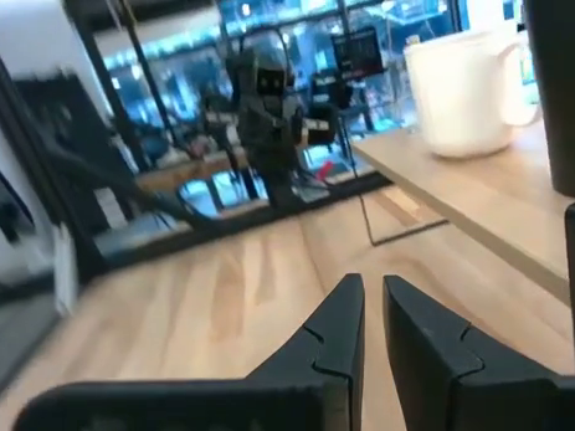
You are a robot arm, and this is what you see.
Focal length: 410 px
Euclidean distance, fingertips → the white mug?
(A) 22.3 cm (B) 10.5 cm

(A)

